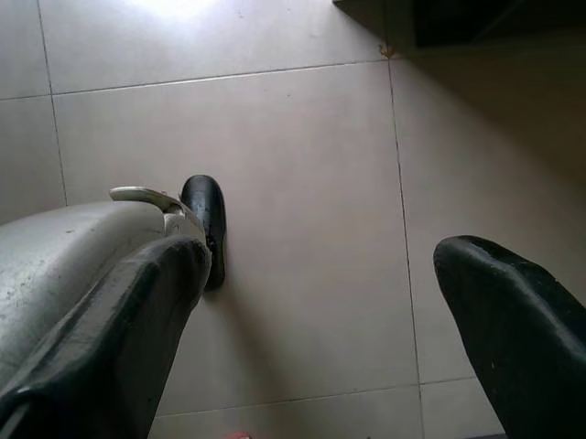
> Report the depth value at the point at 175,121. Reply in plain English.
Somewhere near 636 mm.
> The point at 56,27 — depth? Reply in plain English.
The point at 56,27 sits about 621 mm away.
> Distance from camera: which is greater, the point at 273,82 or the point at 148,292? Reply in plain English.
The point at 273,82 is the farther one.
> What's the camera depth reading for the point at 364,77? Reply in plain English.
Roughly 636 mm from the viewpoint.
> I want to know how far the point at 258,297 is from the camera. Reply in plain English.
Roughly 646 mm from the viewpoint.
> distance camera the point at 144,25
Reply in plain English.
About 622 mm.
